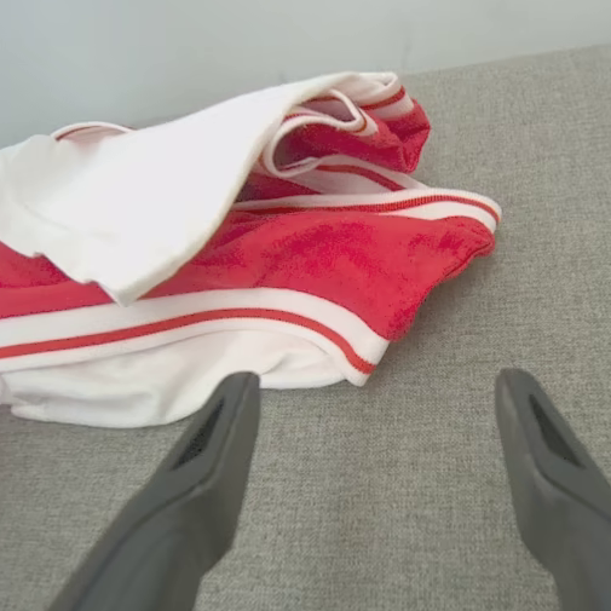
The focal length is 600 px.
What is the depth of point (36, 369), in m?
0.18
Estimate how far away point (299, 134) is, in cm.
18.1
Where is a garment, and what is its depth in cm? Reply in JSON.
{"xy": [104, 197], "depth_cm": 18.5}
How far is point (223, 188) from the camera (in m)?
0.17
